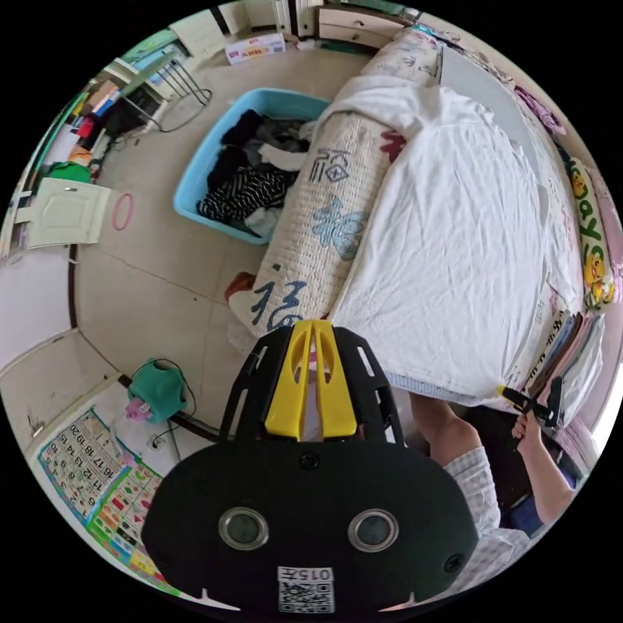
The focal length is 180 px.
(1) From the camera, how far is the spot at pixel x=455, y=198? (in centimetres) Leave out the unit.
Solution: 20.2
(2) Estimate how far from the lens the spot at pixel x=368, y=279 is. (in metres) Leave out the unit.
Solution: 0.232
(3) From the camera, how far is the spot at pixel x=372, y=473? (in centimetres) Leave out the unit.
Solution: 4.2
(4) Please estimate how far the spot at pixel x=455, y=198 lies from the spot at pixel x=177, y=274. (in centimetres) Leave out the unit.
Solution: 100.4
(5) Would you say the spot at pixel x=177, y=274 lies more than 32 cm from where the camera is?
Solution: yes
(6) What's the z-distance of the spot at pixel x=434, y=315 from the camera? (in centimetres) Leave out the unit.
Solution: 24.5
